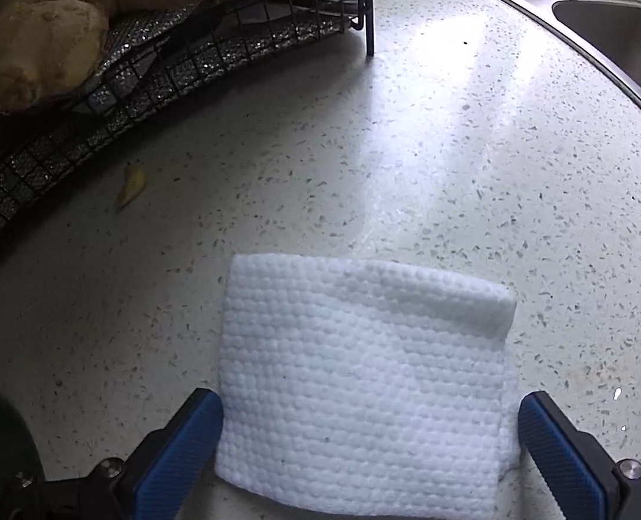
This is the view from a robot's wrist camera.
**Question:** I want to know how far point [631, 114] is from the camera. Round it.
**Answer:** 14 centimeters

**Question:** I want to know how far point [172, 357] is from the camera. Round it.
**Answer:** 12 centimeters

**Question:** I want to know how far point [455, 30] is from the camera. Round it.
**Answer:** 17 centimeters

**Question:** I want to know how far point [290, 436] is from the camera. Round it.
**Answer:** 9 centimeters

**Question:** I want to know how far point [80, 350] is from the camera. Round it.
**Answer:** 12 centimeters

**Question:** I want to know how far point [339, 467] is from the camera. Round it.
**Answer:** 9 centimeters

